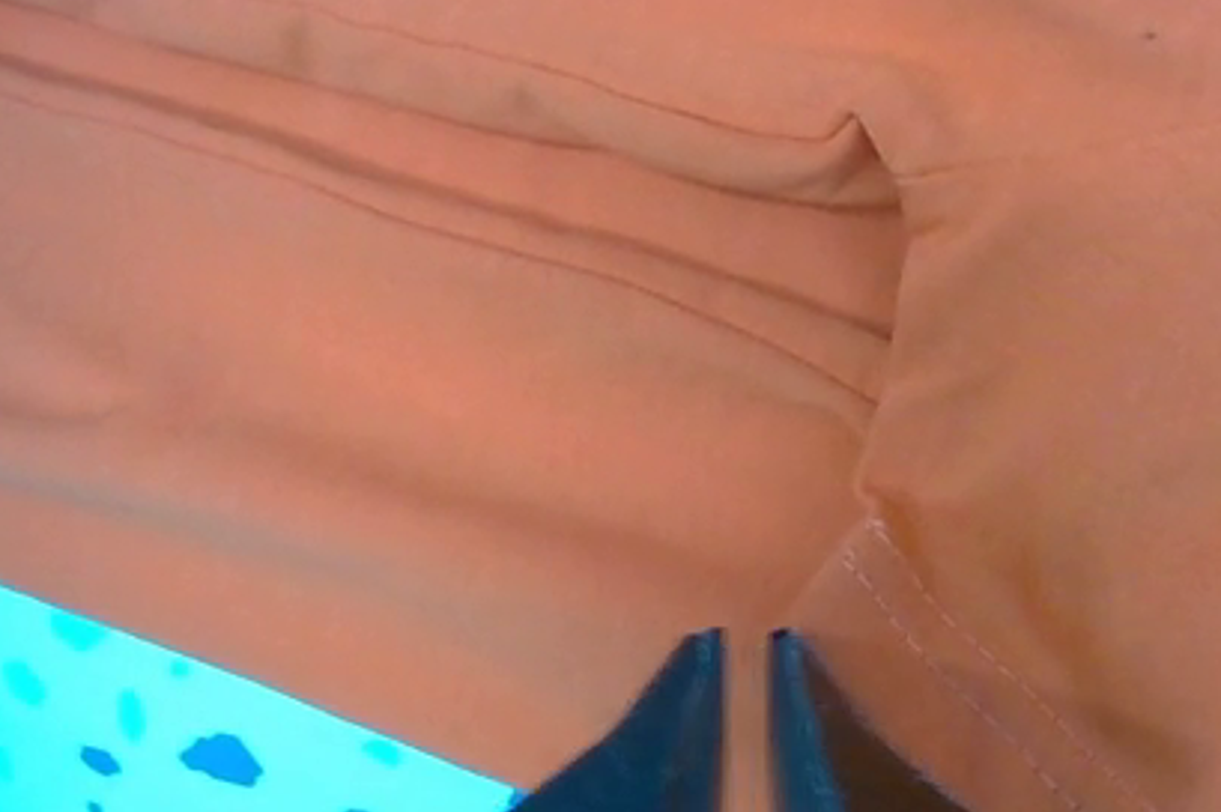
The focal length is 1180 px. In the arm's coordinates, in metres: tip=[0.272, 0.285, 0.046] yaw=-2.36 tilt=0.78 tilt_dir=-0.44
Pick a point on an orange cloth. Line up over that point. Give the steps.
Orange cloth: pixel (1073, 252)
Where the gripper would land: (780, 638)
Offset right in the image ~ 0.037 m
Offset up in the image ~ 0.052 m
Image right, in the arm's axes = (cos(yaw), sin(yaw)) = (cos(-2.36), sin(-2.36)) = (-0.710, -0.704)
Image up, in the arm's axes = (-sin(yaw), cos(yaw)) = (0.704, -0.710)
Move = offset right * image right + offset up * image up = 0.037 * (-0.710, -0.704) + 0.052 * (0.704, -0.710) = (0.010, -0.063) m
New position = tip + move = (0.272, 0.285) + (0.010, -0.063) = (0.282, 0.222) m
Length of the move = sqrt(0.010**2 + (-0.063)**2) = 0.064 m
Already lined up (within 0.02 m)? 0.064 >= 0.02, so no
